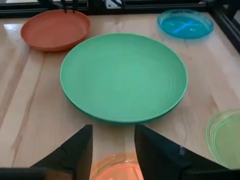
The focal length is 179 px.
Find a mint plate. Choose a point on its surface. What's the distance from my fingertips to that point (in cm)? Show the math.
Where the fingertips would meet: at (112, 131), depth ≈ 10.9 cm
Mint plate: at (124, 77), depth ≈ 39.0 cm
Ahead = object depth - fingertip depth = 39.0 - 10.9 = 28.1 cm
Right of the fingertips ≈ 5.1 cm
Down from the fingertips ≈ -7.1 cm
Distance = √(ahead² + right² + down²) = √(28.1² + 5.1² + (-7.1)²) = 29.4 cm
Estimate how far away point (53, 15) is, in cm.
55.7
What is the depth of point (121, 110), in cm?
33.4
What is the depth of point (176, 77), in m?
0.36
